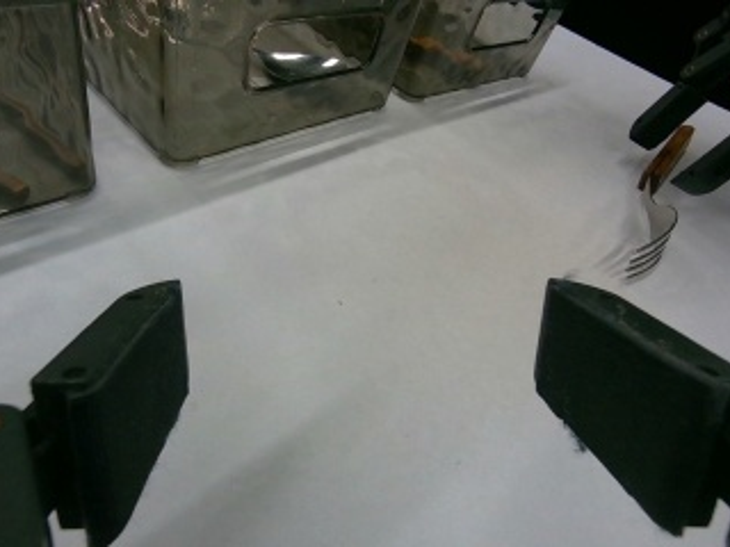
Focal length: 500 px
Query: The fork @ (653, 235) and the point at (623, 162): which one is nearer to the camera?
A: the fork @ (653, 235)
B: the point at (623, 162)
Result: A
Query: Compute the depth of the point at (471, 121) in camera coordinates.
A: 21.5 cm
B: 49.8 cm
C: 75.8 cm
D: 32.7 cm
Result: D
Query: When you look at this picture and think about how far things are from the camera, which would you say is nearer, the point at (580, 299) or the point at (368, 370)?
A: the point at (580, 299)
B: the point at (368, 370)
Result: A
